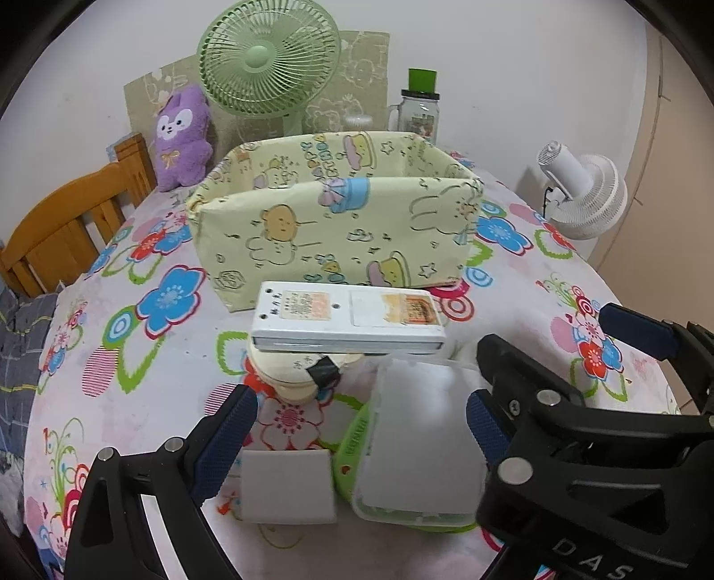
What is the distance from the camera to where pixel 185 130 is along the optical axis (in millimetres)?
354

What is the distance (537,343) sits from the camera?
18.8cm

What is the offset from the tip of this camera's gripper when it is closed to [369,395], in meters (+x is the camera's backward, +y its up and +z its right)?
(-0.034, -0.017, 0.006)

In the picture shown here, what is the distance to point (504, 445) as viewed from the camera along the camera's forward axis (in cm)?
6.8

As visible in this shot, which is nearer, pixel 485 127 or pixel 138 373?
pixel 138 373

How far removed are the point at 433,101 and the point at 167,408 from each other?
0.564 m

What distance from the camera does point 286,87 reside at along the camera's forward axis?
0.277 m

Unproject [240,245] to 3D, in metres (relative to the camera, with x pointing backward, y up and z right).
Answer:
(-0.154, 0.041, -0.073)

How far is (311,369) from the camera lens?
0.167 meters

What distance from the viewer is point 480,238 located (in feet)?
0.919

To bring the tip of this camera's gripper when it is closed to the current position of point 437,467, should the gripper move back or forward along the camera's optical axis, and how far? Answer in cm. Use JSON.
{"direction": "back", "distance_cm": 2.8}

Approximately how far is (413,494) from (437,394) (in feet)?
0.164

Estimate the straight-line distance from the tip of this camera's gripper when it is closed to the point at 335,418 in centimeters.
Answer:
4.1

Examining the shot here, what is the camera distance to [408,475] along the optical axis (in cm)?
10.1

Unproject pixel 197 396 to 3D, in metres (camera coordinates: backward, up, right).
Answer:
(-0.159, -0.059, -0.112)

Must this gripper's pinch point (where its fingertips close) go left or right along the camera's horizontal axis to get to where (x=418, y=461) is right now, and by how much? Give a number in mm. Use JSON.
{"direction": "right", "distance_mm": 26}

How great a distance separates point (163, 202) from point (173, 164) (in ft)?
0.260

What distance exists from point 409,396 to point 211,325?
0.540ft

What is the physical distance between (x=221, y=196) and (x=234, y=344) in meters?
0.115

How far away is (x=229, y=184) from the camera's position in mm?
198

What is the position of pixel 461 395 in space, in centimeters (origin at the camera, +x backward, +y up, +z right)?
(-12.5, -4.1, 5.1)

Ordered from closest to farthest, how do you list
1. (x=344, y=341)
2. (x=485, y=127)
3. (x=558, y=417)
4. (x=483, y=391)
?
(x=558, y=417)
(x=483, y=391)
(x=344, y=341)
(x=485, y=127)

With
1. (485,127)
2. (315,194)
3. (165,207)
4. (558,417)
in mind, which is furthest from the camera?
(485,127)

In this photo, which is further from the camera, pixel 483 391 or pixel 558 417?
pixel 483 391

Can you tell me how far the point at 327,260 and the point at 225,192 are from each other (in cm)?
10.7

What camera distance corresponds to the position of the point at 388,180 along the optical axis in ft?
0.481
